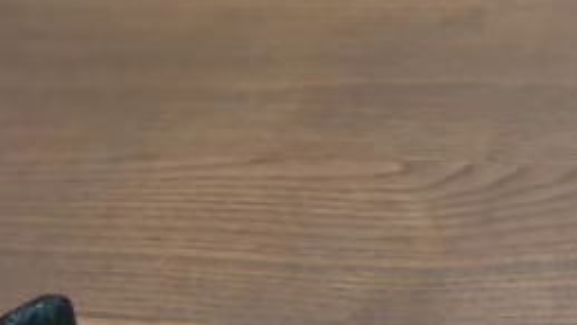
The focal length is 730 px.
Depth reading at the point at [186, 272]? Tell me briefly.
I'd say 37.1 cm.

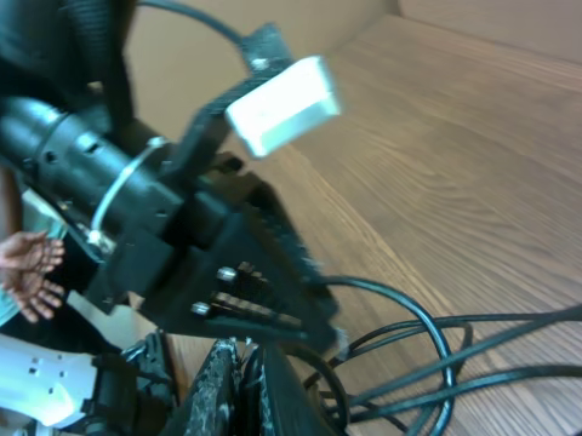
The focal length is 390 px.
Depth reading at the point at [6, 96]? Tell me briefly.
I'd say 16.1 cm.

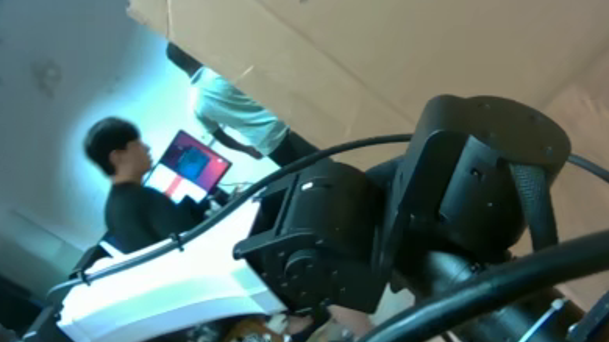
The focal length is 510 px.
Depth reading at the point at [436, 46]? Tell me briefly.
I'd say 86.4 cm.

